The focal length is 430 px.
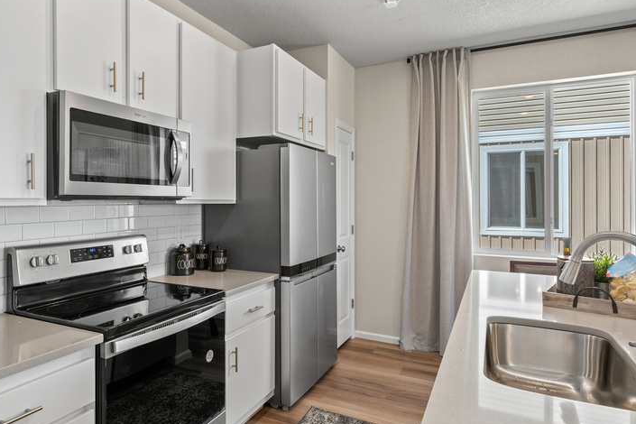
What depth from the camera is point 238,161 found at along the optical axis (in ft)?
9.22

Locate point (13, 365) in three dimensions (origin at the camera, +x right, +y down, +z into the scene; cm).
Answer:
(-85, 43, 112)

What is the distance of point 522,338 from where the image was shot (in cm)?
163

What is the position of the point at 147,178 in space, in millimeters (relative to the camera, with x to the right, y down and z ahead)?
(-797, -157, 1912)

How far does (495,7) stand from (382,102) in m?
1.32

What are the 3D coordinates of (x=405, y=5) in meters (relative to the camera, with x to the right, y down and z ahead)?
(0.58, -1.40, 2.96)

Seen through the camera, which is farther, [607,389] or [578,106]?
[578,106]

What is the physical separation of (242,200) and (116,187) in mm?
1090

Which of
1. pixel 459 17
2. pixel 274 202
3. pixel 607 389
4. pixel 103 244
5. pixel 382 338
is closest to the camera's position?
pixel 607 389

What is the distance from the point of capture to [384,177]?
4.18m

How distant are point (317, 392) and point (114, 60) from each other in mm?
2449

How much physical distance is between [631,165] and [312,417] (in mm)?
3068

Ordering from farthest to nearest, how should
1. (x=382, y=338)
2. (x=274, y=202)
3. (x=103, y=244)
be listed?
(x=382, y=338) → (x=274, y=202) → (x=103, y=244)

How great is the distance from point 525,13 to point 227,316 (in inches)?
115

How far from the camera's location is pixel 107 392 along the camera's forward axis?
4.73 feet

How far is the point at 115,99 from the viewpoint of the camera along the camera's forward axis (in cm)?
181

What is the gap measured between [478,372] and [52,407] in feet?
4.12

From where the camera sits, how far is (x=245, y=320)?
2.35 m

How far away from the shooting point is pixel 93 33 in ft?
5.58

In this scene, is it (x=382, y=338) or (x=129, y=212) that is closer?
(x=129, y=212)

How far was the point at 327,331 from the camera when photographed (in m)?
3.30

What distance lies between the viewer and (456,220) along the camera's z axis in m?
3.86

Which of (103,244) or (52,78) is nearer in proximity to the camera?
(52,78)
